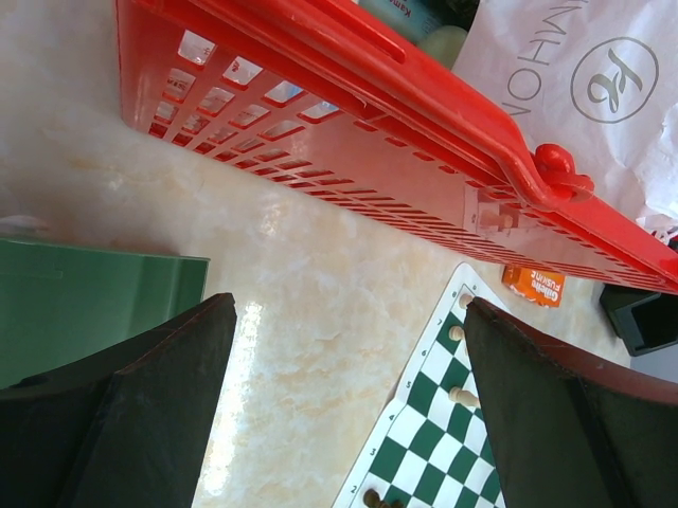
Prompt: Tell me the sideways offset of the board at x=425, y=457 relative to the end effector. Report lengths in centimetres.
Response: From here, 8.5 centimeters to the right.

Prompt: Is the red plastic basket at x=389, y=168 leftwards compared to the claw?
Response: No

